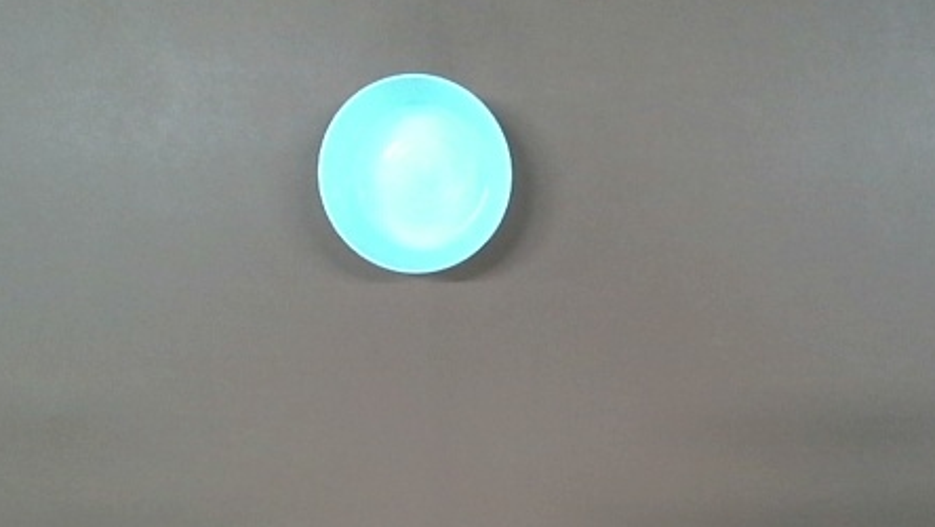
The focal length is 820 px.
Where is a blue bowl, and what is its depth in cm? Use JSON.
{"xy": [415, 157], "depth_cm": 53.3}
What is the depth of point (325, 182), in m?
0.51
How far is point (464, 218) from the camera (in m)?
0.54
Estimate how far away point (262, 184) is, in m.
0.55
